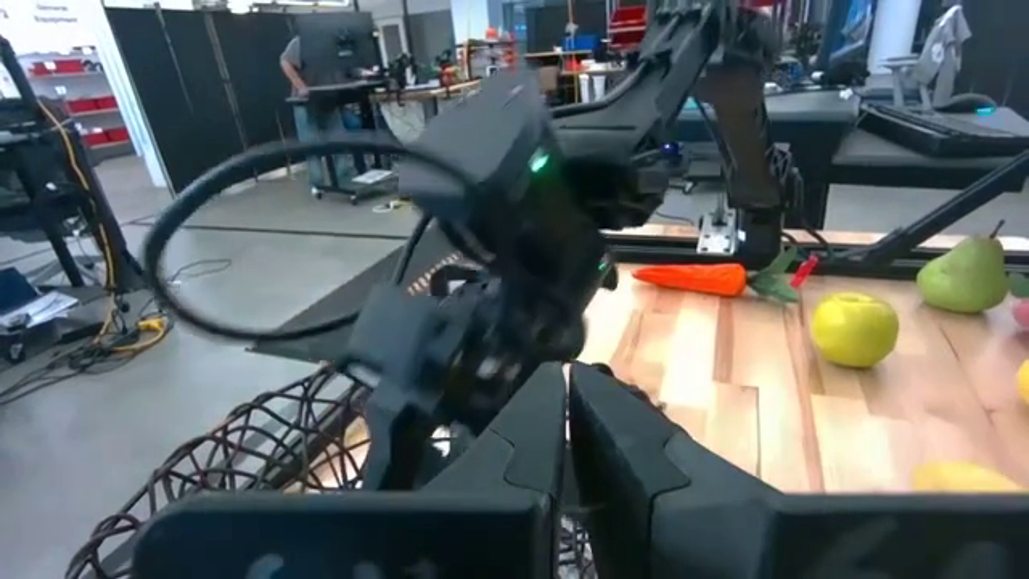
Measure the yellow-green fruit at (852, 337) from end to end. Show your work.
True span ≈ 7.2 cm
Edge pixels: (845, 366), (863, 295)
Apparent span = √((863 - 845)² + (366 - 295)²) = 73 px
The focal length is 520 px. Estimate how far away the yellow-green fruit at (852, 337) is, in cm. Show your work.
Depth = focal length · true span / apparent span = 520 · 7.2 / 73 = 51.3 cm
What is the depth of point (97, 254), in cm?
359.5
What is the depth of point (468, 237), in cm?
22.2
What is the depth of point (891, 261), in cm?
70.0
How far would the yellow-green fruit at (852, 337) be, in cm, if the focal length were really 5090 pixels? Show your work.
Depth = focal length · true span / apparent span = 5090 · 7.2 / 73 = 502.0 cm
